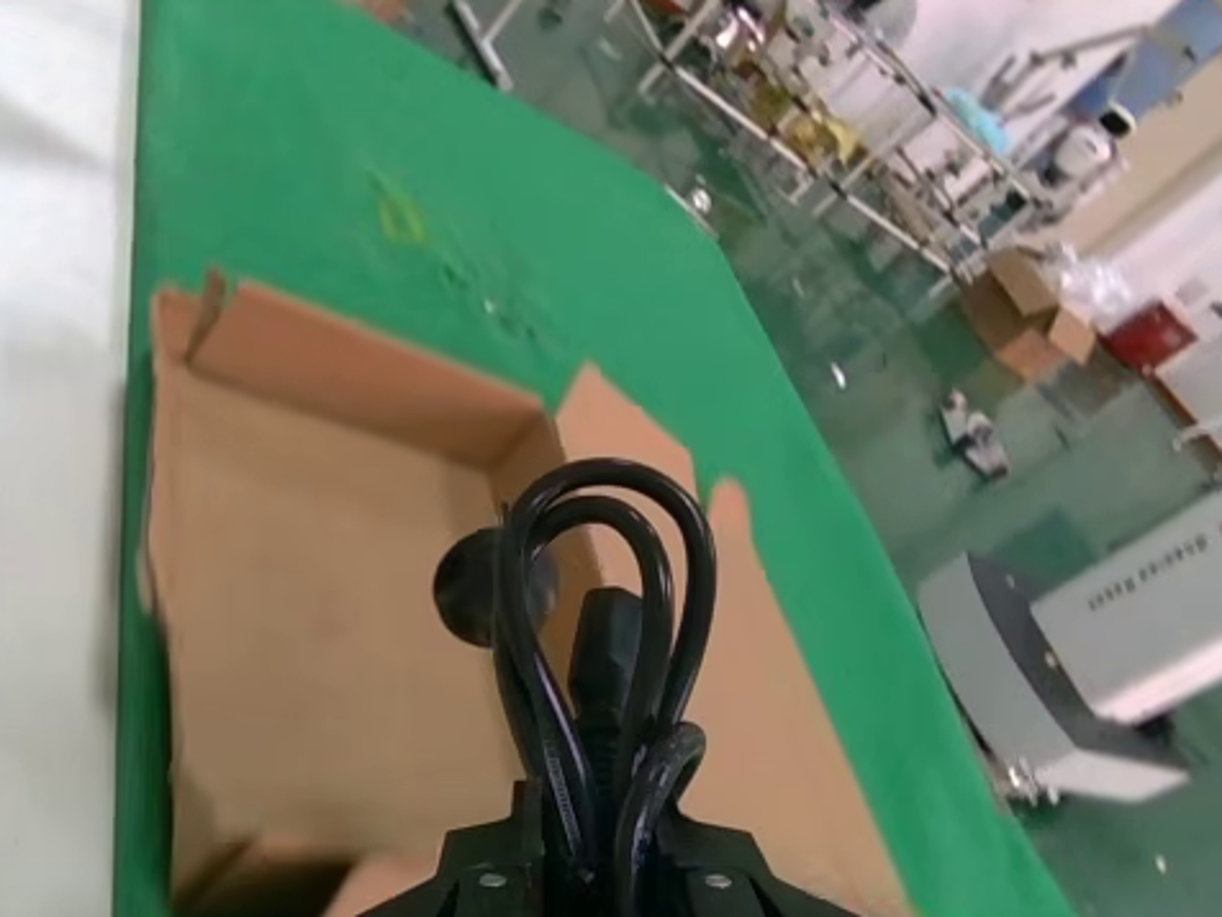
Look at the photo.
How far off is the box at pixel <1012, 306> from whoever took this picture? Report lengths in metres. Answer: 5.125 metres.
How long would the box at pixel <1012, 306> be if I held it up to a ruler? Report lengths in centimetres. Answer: 60.7 centimetres.
